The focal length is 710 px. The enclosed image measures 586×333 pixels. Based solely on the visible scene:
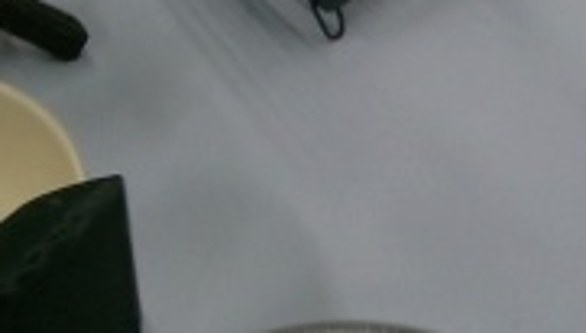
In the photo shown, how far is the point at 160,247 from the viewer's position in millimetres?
290

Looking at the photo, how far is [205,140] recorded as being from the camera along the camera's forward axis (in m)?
0.317

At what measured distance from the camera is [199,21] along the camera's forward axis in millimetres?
361

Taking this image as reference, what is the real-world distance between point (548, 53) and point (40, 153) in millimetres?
208

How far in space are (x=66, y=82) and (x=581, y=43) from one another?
0.797 ft

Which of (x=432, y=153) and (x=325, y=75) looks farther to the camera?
(x=325, y=75)

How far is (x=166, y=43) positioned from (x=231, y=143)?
0.077 metres

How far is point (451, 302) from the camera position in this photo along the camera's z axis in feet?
0.809

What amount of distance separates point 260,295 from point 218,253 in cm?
2.7

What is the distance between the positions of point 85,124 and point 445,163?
0.167 meters

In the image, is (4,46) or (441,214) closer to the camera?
(441,214)

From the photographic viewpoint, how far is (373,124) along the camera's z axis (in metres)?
0.300

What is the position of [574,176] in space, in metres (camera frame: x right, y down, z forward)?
(0.110, 0.004, 0.263)

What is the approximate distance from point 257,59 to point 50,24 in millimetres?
98

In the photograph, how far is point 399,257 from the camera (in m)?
0.261

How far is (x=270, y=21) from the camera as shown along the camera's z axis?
1.148 ft

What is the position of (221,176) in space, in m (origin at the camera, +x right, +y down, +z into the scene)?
(-0.029, 0.004, 0.303)

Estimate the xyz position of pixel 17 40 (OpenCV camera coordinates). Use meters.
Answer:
(-0.139, -0.065, 0.384)

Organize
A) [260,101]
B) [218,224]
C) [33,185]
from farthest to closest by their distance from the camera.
1. [260,101]
2. [218,224]
3. [33,185]

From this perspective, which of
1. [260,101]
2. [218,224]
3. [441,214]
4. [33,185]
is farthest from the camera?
[260,101]

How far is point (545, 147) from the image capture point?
0.273 m

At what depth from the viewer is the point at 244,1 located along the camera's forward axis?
0.362m

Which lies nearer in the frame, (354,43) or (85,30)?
(354,43)
